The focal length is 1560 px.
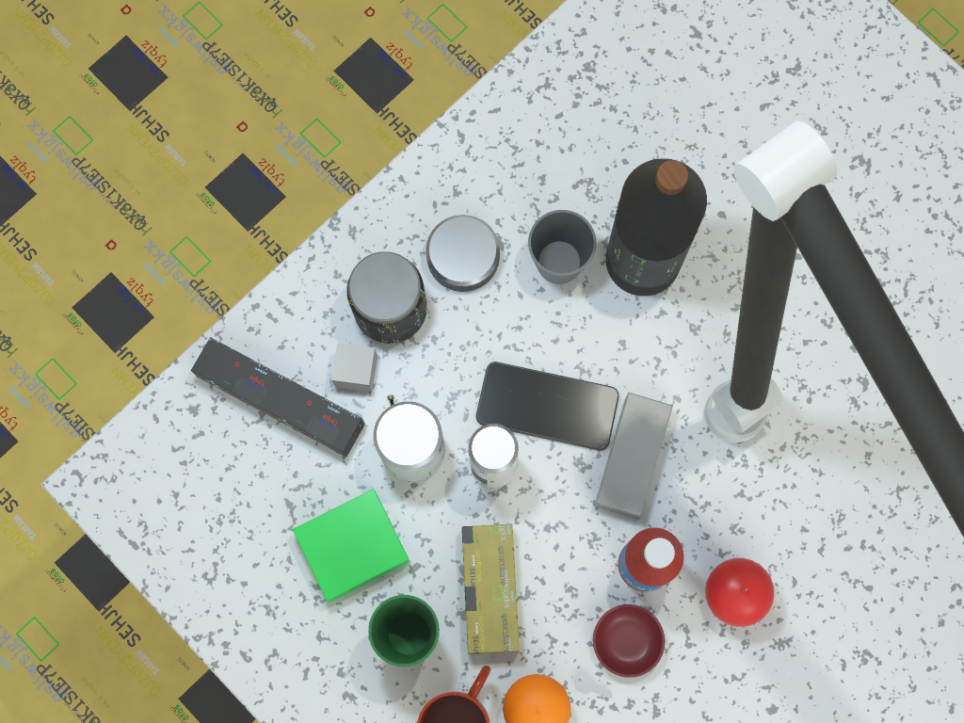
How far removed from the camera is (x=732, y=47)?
1.872 meters

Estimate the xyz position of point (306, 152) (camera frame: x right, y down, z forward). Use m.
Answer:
(-0.291, -0.347, 2.587)

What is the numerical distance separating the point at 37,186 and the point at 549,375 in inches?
46.32

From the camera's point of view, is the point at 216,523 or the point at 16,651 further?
the point at 16,651

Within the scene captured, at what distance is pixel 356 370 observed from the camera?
1.753 meters

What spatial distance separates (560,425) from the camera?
5.819 ft

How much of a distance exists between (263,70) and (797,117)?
42.65 inches

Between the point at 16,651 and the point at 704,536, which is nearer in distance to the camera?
the point at 704,536

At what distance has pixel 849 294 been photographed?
1.168 m

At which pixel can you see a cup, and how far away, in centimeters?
[561, 245], 182.1 centimeters

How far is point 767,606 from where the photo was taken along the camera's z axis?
168.5 cm

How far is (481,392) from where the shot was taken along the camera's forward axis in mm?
1783

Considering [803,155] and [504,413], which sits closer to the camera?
[803,155]

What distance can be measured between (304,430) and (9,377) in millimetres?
959

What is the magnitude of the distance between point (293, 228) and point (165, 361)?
11.81 inches

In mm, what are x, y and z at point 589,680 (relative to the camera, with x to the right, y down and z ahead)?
(119, 352, 1722)

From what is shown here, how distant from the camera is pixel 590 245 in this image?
69.14 inches

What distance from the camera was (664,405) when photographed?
1756 millimetres

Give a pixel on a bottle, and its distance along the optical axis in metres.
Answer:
[650,559], 1.588 metres
